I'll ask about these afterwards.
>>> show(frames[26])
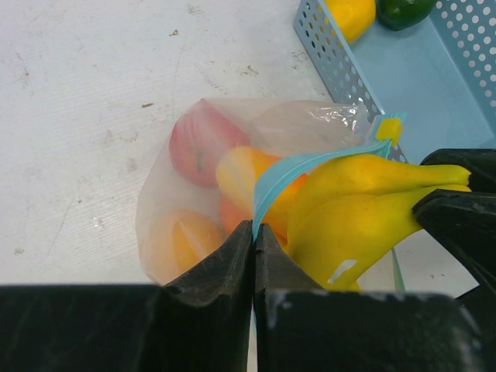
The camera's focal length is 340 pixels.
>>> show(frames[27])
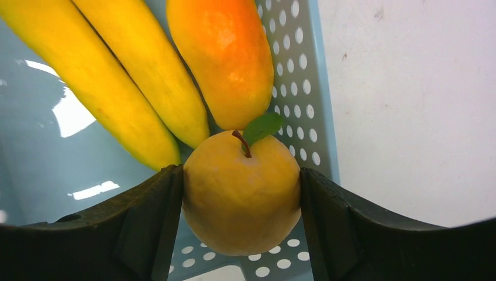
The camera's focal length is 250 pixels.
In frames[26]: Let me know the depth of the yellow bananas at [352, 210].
128 mm

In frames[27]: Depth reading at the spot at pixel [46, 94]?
174 mm

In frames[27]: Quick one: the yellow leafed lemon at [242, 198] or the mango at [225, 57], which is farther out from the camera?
the mango

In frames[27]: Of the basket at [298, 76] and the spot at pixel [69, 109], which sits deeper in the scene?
the spot at pixel [69, 109]

